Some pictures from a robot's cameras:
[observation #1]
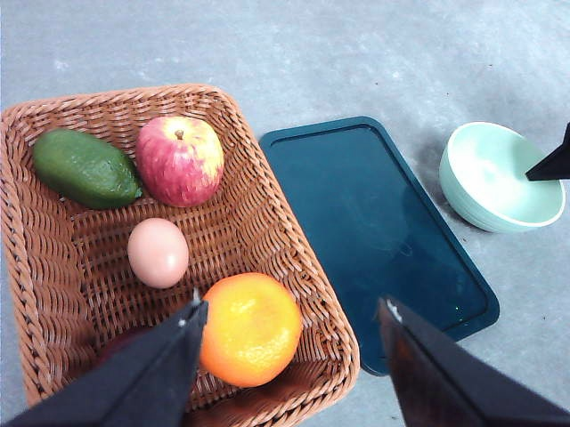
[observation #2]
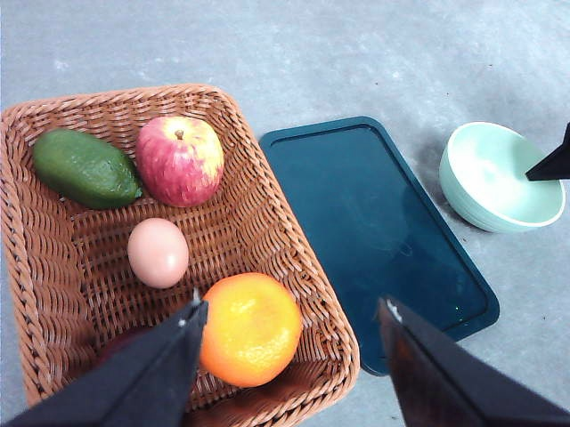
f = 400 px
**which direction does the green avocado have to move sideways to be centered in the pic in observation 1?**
right

